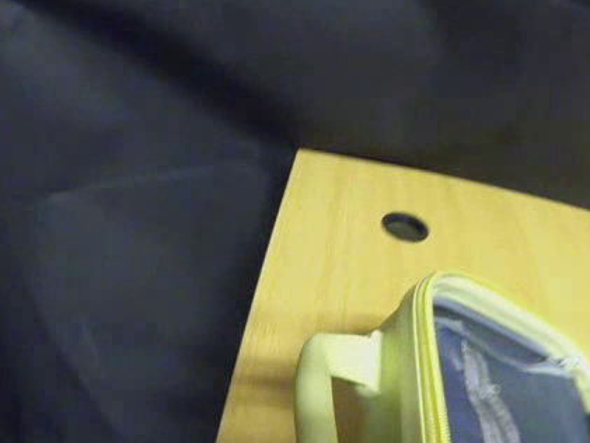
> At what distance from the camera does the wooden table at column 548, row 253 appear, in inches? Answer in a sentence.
From the viewpoint of this photo, the wooden table at column 548, row 253 is 21.3 in away.
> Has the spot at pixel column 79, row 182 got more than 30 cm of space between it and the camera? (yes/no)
yes
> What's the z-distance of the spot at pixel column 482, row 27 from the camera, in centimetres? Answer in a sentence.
The range from the camera to the spot at pixel column 482, row 27 is 45.7 cm.
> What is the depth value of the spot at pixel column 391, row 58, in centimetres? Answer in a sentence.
The spot at pixel column 391, row 58 sits 51.0 cm from the camera.
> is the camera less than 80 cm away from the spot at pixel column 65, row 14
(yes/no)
yes
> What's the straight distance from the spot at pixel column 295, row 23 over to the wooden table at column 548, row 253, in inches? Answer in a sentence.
The distance separating the spot at pixel column 295, row 23 and the wooden table at column 548, row 253 is roughly 18.5 in.
